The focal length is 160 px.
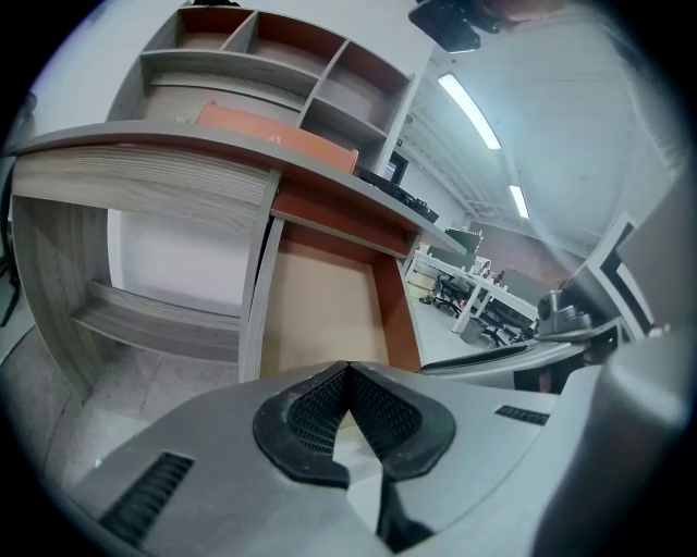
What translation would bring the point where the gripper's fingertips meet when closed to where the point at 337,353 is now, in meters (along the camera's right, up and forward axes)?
(-0.021, -0.040, 0.083)

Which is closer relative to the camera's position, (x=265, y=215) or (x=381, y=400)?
(x=381, y=400)

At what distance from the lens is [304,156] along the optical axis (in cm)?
11.4

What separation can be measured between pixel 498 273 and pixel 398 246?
17.412 ft

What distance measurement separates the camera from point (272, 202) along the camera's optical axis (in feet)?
0.515

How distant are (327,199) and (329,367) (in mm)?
180

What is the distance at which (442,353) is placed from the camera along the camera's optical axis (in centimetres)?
142.1

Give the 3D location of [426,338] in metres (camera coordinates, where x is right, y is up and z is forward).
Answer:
(0.842, -0.650, 1.599)

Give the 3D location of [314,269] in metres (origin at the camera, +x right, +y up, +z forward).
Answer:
(-0.049, 0.014, 0.236)

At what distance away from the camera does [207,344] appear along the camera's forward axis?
372 mm

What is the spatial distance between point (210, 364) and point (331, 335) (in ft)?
1.387

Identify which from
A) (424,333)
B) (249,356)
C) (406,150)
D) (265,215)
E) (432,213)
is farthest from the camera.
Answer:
(406,150)

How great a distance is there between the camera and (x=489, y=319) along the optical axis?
9.312ft

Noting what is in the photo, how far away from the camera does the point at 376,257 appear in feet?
0.957

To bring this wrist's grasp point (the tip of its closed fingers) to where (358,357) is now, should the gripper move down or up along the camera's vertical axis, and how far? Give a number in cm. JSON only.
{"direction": "down", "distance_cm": 5.2}

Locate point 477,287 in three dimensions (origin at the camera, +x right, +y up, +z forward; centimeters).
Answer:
(163.3, -11.7, 174.7)

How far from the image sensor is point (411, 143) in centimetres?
268.0

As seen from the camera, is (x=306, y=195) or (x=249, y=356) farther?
(x=306, y=195)

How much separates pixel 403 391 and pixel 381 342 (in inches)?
7.20

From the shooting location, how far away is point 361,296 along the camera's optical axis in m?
0.261

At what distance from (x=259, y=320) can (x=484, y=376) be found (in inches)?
6.00

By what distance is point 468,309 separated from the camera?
1.830 metres

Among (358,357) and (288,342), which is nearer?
(288,342)

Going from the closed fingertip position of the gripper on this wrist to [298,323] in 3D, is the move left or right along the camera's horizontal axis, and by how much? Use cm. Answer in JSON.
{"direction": "left", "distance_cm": 6.6}

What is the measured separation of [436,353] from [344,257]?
1.595 m

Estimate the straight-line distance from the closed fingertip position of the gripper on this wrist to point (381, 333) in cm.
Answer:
14.7

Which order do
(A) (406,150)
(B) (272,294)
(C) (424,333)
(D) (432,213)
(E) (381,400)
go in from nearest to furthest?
(E) (381,400), (B) (272,294), (D) (432,213), (C) (424,333), (A) (406,150)
